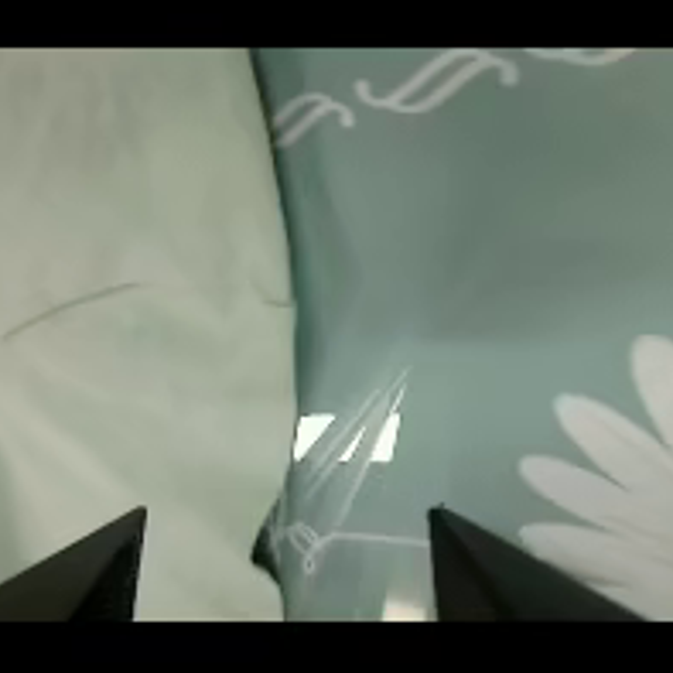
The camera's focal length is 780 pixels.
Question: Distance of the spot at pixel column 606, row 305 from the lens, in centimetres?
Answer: roughly 17.6 cm

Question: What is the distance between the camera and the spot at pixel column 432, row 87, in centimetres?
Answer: roughly 17.2 cm

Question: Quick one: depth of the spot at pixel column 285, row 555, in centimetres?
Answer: roughly 26.7 cm

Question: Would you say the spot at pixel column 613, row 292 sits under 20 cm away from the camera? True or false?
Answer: true

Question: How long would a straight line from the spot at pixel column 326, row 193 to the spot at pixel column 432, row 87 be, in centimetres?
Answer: roughly 3.7 cm

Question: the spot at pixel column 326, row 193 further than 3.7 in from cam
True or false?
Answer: true

